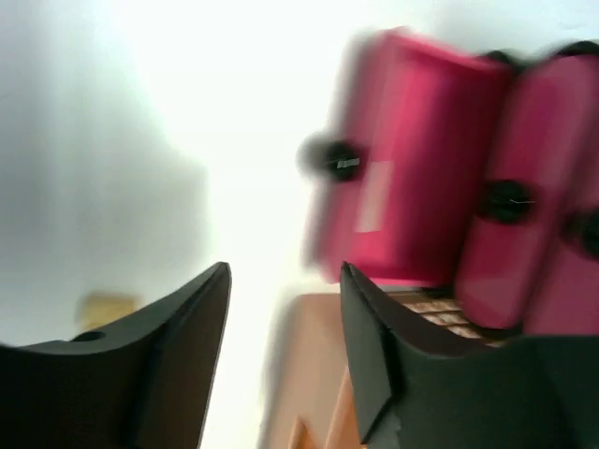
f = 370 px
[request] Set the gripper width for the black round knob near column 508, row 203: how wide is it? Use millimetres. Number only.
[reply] 33
